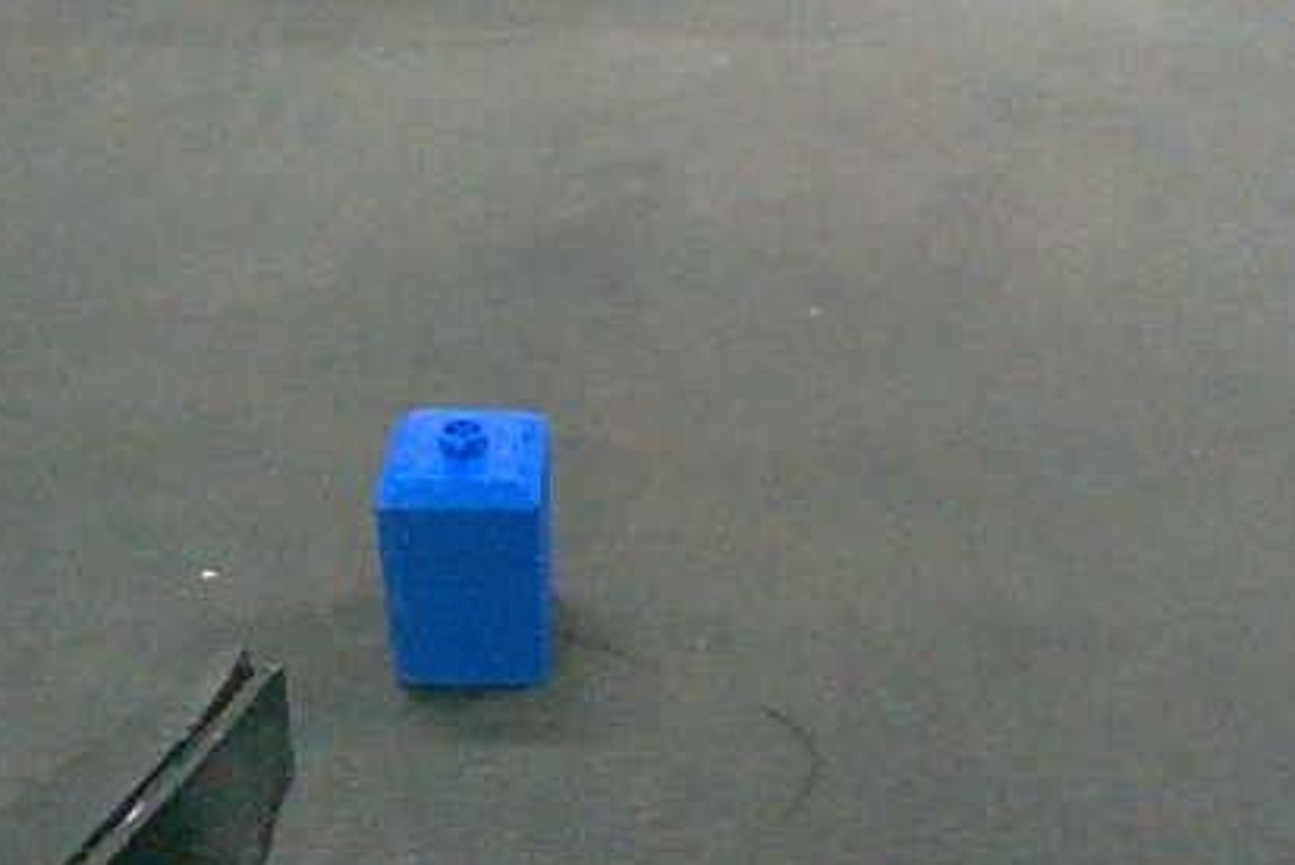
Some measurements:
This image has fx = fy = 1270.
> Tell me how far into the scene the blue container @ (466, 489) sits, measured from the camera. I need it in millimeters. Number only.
352
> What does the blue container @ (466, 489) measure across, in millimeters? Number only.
47
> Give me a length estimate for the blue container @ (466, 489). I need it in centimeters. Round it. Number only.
8
